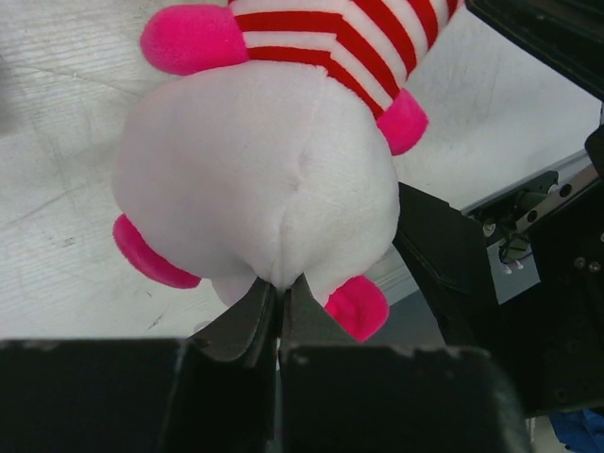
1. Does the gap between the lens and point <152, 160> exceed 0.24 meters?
no
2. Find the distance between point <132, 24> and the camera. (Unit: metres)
Estimated at 0.278 meters.
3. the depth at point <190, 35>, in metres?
That's 0.119 meters.
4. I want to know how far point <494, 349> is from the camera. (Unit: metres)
Around 0.160 meters.
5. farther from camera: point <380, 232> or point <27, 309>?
Probably point <27, 309>.
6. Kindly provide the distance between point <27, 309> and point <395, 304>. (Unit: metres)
My estimate is 0.410 meters.
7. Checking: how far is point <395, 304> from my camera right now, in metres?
Close to 0.506 meters.
